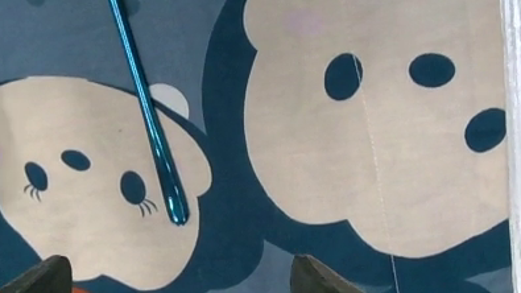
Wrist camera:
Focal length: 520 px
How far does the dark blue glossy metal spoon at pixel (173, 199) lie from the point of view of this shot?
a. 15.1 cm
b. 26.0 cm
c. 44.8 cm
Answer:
b
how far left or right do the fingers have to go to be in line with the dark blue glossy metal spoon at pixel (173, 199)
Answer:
0.6 cm left
